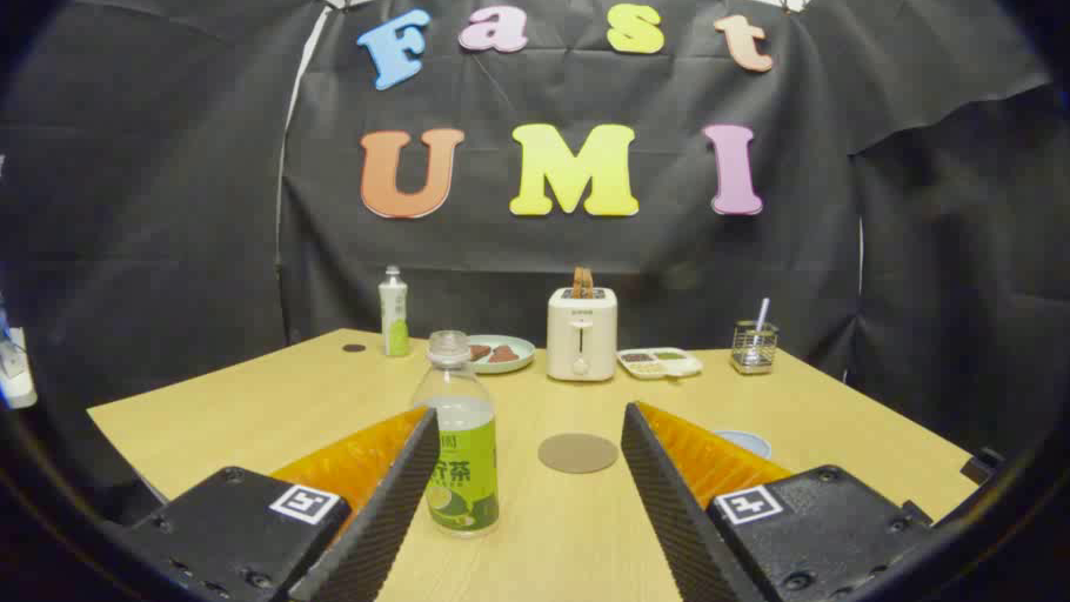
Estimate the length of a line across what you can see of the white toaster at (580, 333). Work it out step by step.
True size ≈ 12.1 cm
Endpoints: (547, 333), (616, 333)
Size in the image = 616 − 547 = 69 px
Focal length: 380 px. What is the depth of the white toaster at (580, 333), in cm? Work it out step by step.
Depth = focal length × true size / size in the image = 380 × 12.1 / 69 = 66.6 cm
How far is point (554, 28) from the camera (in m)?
0.984
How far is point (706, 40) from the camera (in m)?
0.945
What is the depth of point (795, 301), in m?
0.890
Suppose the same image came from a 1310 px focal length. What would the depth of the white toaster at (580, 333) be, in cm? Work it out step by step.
Depth = focal length × true size / size in the image = 1310 × 12.1 / 69 = 229.7 cm
